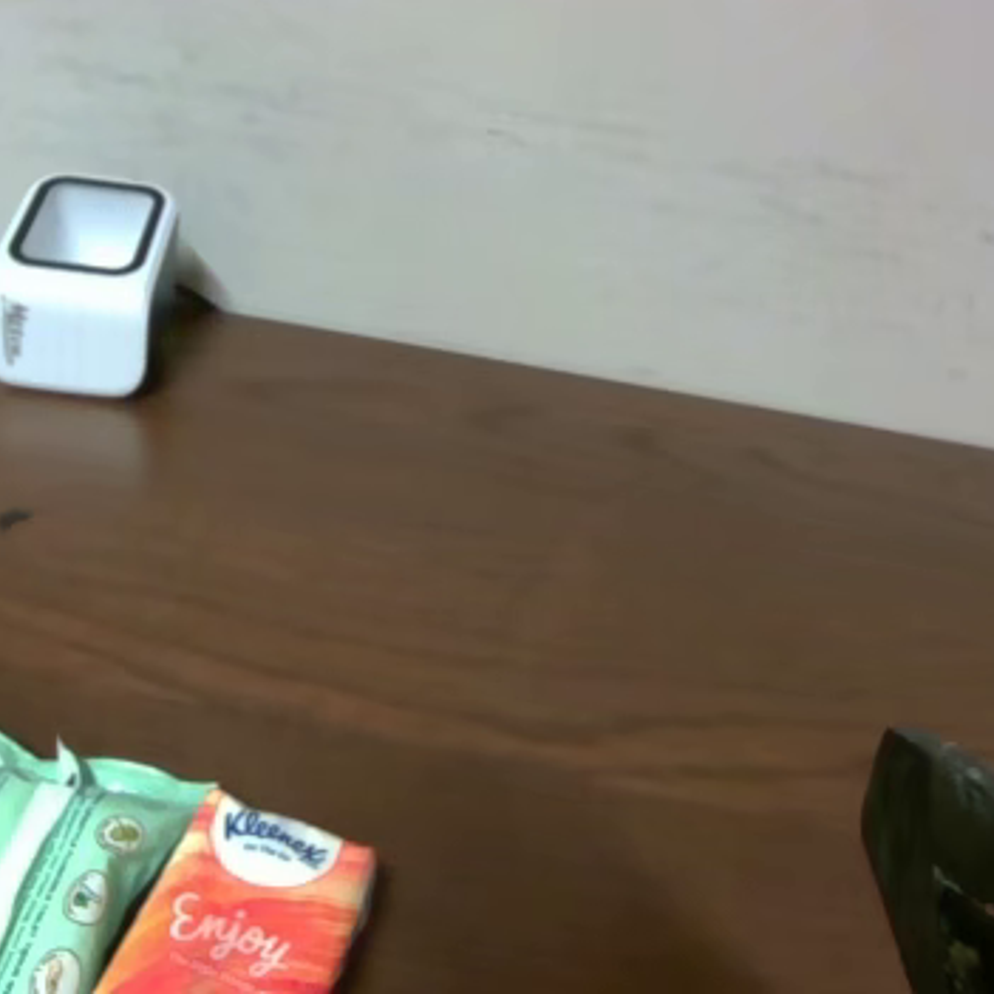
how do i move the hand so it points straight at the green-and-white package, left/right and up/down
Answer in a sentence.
To line the gripper up with the green-and-white package, it should move 8.3 cm left and 10.7 cm down.
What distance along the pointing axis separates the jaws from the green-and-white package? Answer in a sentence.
The gripper's remaining advance to be level with the green-and-white package is 10.4 cm.
